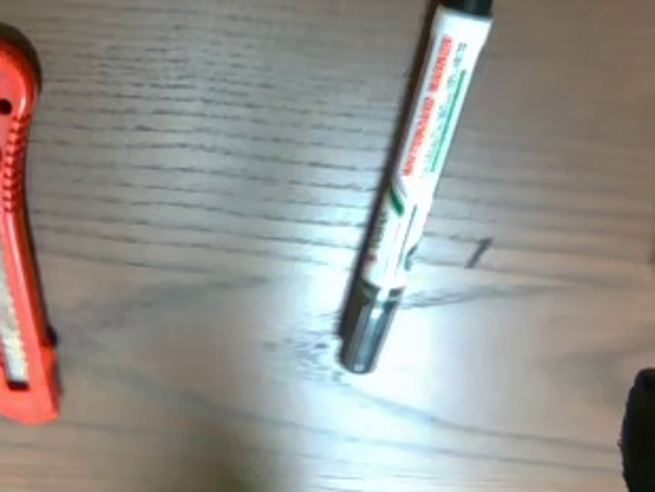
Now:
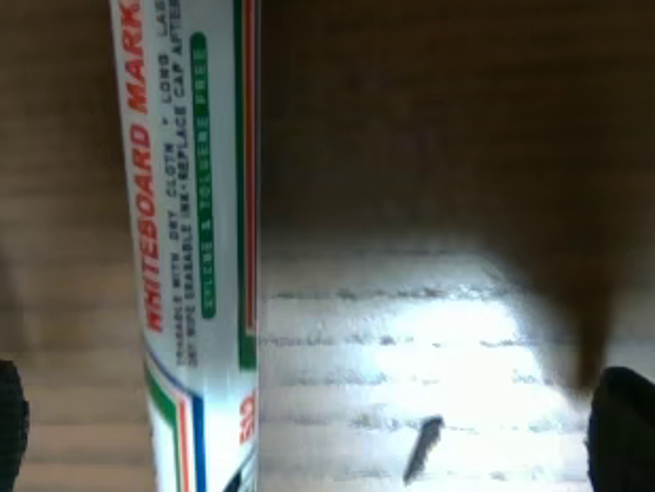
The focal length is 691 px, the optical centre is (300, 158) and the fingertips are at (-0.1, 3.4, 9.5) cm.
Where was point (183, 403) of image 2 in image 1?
[409, 207]
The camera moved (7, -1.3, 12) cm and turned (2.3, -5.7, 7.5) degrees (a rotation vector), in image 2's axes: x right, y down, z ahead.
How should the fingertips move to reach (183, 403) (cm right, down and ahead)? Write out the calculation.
Match in image 1: (409, 207)
Lens distortion: small
Corrected for the turn = (409, 207) rotated by (-2.3, 5.7, -7.5) degrees = (489, 217)
Parallax in x = 489 − 183 = 306 px
Pixels from centre = 489 − 300 = 189 px
Depth = (focal length × move right − pixels from centre × move ahead) / parallax = (691 × 7 − 189 × 12) / 306 = (4837 − 2268) / 306 = 2569 / 306 = 8.4 cm
Right of the camera = (x − centre x) × depth / focal length = (183 − 300) × 8.4 / 691 = -1.4 cm
Down from the camera = (y − centre y) × depth / focal length = (403 − 158) × 8.4 / 691 = 3.0 cm
Offset = (right, down, depth) − fingertips = (-1.4, 3.0, 8.4) − (-0.1, 3.4, 9.5) = (-1.3, -0.4, -1.1) cm
If I closed now, would that point be between the fingertips? yes
